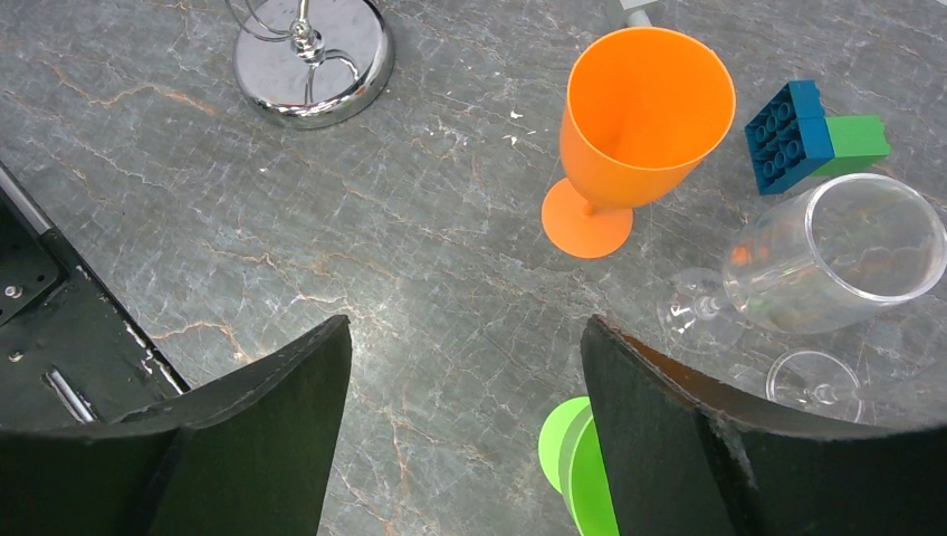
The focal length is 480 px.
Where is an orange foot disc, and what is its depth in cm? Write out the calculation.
Position in the image: (583, 235)
Edges: (543, 204), (623, 243)
Span in pixels = √((623 − 543)² + (243 − 204)²) = 89 px
Actual span ≈ 7.2 cm
Distance = focal length × actual span ÷ span in pixels = 480 × 7.2 ÷ 89 = 38.8 cm
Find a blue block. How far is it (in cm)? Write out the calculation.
Position in the image: (787, 131)
Edges: (777, 92), (798, 180)
Span in pixels = √((798 − 777)² + (180 − 92)²) = 90 px
Actual span ≈ 7.2 cm
Distance = focal length × actual span ÷ span in pixels = 480 × 7.2 ÷ 90 = 38.4 cm
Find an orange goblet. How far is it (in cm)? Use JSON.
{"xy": [649, 92], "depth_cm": 28.2}
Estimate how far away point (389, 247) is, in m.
0.399
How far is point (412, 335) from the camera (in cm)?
37.9
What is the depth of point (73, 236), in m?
0.414
